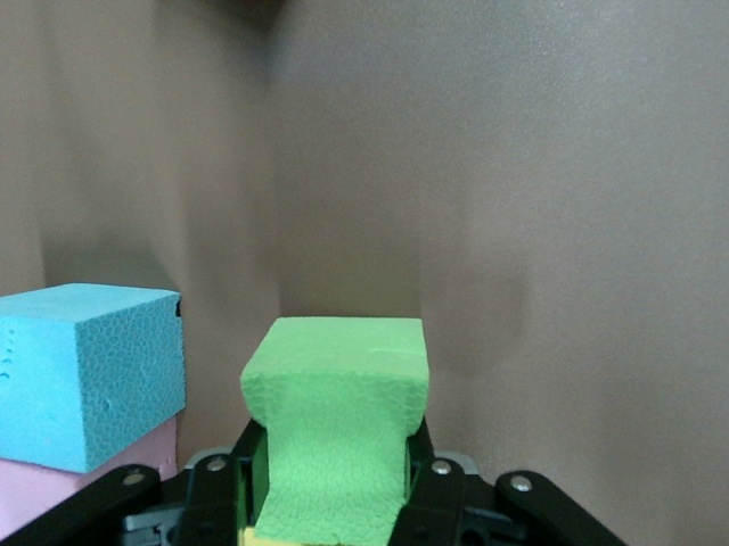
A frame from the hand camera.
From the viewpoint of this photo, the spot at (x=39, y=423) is 16 cm away.
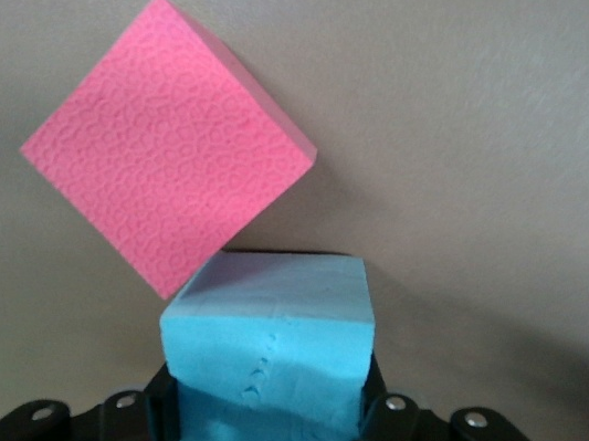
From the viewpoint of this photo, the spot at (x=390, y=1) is 16 cm away.
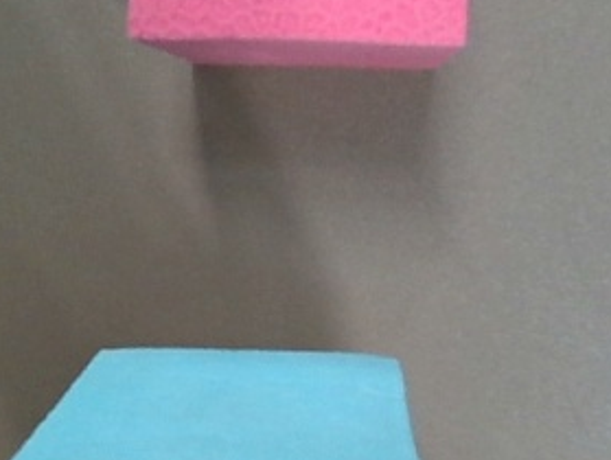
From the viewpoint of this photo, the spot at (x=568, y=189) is 21 cm away.
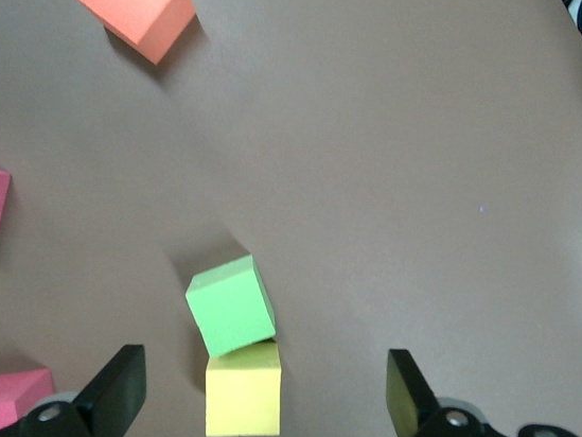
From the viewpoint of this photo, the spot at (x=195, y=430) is 41 cm away.
